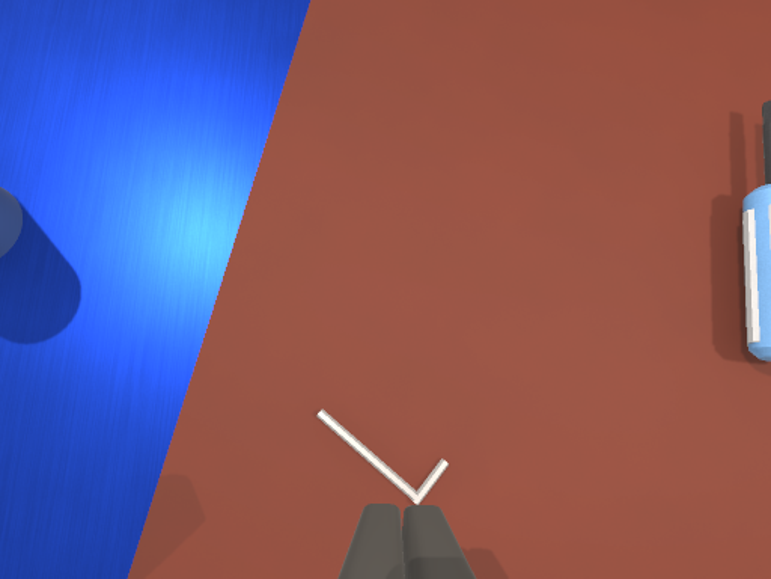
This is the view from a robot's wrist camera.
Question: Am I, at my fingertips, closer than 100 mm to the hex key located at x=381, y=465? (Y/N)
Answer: Y

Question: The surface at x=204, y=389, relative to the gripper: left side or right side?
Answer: Left, judging by the image.

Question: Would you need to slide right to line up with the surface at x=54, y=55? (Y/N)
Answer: N

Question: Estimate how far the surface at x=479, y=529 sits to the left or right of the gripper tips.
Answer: Best guess: 0.032 m to the right.

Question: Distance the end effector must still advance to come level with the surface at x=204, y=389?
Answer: Looks like 0.080 m.

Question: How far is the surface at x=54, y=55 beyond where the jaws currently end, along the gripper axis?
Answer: About 0.146 m, forward only.

